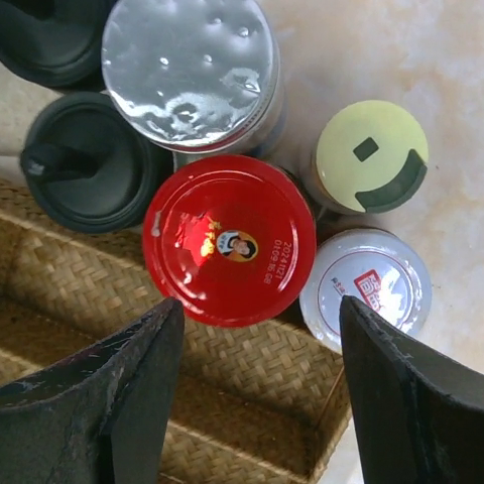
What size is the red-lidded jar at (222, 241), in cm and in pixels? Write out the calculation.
Real size ≈ 6.5 cm
Edges: (143, 241), (316, 241)
Size in the image = 316 − 143 = 173 px
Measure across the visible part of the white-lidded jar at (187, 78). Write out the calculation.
Real size ≈ 5.8 cm
Edges: (104, 78), (280, 78)
Size in the image = 280 − 104 = 176 px
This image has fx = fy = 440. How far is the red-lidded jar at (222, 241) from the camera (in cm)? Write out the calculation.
Distance = focal length × real size / size in the image = 440 × 6.5 / 173 = 16.5 cm
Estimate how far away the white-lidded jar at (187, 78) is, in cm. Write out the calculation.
Distance = focal length × real size / size in the image = 440 × 5.8 / 176 = 14.5 cm
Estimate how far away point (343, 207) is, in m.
0.198
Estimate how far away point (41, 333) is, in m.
0.295
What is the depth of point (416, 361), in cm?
9.0
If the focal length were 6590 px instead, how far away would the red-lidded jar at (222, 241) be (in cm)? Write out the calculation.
Distance = focal length × real size / size in the image = 6590 × 6.5 / 173 = 247.6 cm
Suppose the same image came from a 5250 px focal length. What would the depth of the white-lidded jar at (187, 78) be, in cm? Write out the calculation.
Distance = focal length × real size / size in the image = 5250 × 5.8 / 176 = 173.0 cm
